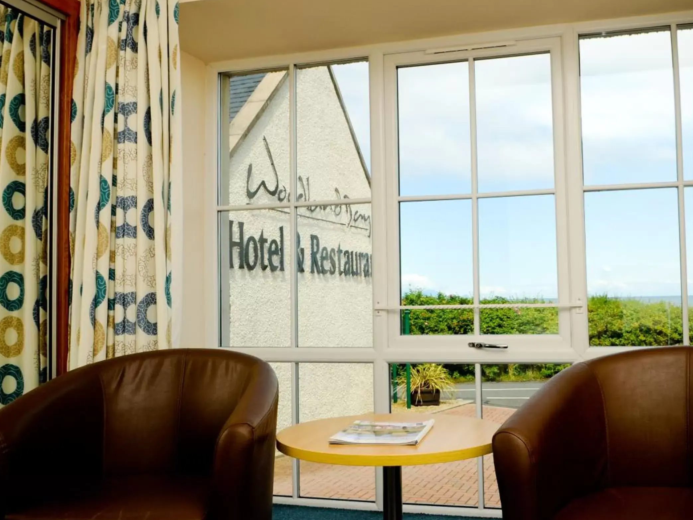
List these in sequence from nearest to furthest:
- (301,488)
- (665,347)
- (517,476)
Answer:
(517,476)
(665,347)
(301,488)

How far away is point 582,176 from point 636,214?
28cm

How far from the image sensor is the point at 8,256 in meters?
2.79

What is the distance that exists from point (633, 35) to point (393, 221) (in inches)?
52.5

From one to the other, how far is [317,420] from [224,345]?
4.40 feet

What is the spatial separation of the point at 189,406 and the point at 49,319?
0.94 m

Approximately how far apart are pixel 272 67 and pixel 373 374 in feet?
5.24

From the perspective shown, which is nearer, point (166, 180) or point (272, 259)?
point (166, 180)

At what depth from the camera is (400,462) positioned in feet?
5.72

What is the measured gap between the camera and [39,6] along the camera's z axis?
293 cm

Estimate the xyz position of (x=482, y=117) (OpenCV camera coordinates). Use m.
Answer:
(0.61, -0.65, 3.09)

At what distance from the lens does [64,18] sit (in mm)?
3039

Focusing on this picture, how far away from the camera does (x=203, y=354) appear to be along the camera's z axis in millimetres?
2478

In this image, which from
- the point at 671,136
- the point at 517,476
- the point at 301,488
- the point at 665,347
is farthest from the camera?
the point at 301,488

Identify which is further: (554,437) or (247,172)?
(247,172)

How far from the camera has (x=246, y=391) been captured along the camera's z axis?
2.12m

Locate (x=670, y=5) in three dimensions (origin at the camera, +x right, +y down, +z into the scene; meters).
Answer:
(1.35, -1.06, 2.77)

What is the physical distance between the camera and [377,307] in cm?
317

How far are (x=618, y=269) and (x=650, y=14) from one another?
1.10 m

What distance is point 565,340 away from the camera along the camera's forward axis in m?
2.90

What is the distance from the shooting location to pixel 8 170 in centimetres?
279

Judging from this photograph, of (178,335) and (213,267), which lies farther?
(213,267)

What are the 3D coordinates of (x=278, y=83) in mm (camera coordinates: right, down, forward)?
(-338, -882, 3491)
